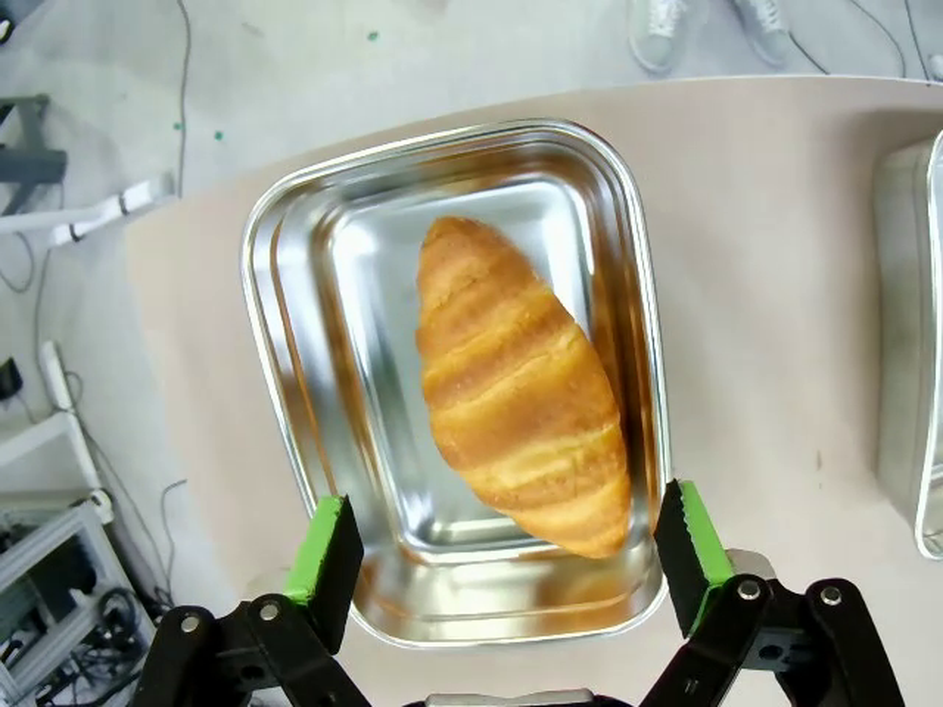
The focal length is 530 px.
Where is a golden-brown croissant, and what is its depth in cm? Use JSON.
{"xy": [517, 388], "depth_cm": 17.4}
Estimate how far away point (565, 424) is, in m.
0.173
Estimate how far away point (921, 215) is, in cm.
13.5
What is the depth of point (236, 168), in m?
1.125
